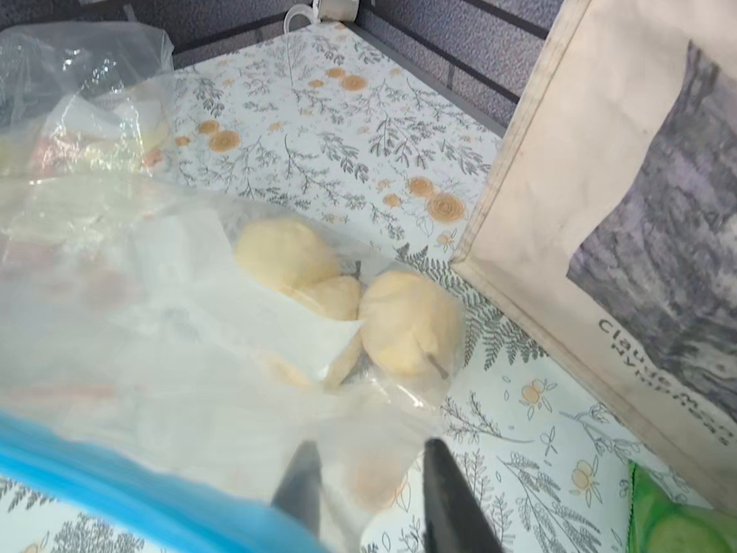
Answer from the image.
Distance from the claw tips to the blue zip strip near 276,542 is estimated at 3.3 cm.
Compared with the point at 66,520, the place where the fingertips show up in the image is higher.
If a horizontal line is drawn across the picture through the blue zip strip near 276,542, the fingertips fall above it.
